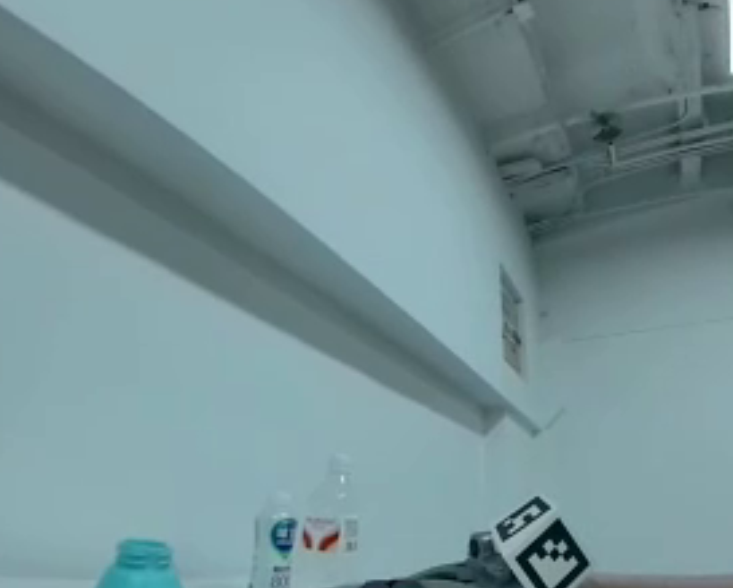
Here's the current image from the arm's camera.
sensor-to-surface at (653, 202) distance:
258 cm
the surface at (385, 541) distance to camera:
109 cm
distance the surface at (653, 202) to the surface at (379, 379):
258 cm
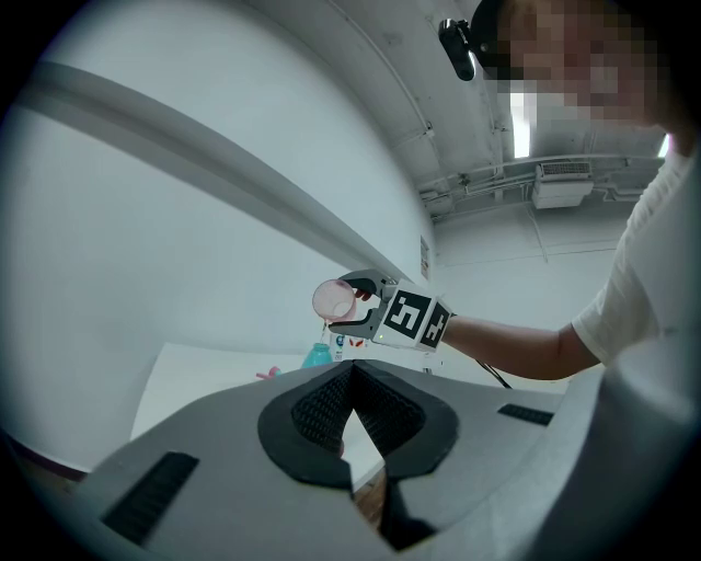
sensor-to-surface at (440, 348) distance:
217 cm
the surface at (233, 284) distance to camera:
59 cm
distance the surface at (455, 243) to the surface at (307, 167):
274 cm
